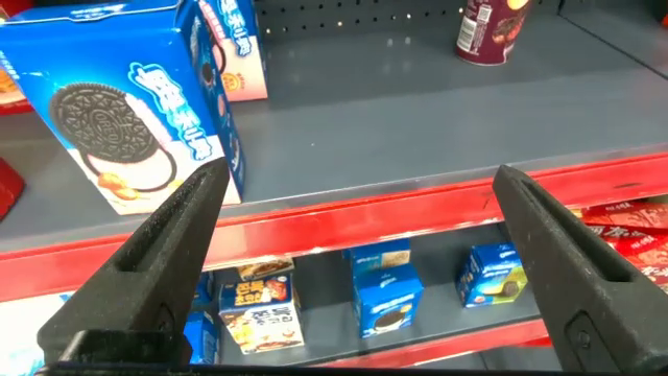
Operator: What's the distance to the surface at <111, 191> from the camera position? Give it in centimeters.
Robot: Maybe 24.6 cm.
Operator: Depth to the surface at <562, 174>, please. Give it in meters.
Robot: Roughly 0.298 m.
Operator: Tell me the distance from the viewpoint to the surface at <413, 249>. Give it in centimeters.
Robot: Roughly 69.8 cm.
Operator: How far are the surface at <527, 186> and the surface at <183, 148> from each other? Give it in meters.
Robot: Roughly 0.202 m.
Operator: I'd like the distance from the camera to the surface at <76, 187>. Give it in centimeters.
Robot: The camera is 28.4 cm from the surface at <76, 187>.
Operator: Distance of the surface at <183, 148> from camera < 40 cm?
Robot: Yes.
